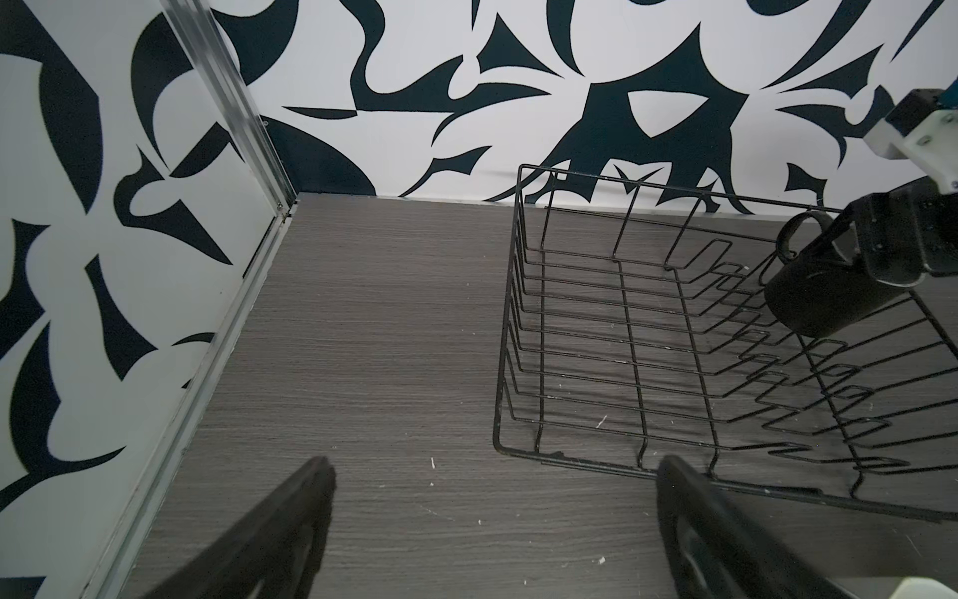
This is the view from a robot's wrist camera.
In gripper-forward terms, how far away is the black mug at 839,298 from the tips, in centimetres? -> about 19.7 centimetres
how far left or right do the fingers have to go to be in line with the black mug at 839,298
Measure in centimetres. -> right: 31.2 centimetres
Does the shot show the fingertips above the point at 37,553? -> yes
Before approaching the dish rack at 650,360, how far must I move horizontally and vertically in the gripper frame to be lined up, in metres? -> right: 0.202 metres and down: 0.175 metres
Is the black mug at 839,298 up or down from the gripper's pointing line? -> down
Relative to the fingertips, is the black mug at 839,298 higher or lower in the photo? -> higher
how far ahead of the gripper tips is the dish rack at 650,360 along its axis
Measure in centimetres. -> about 27.1 centimetres
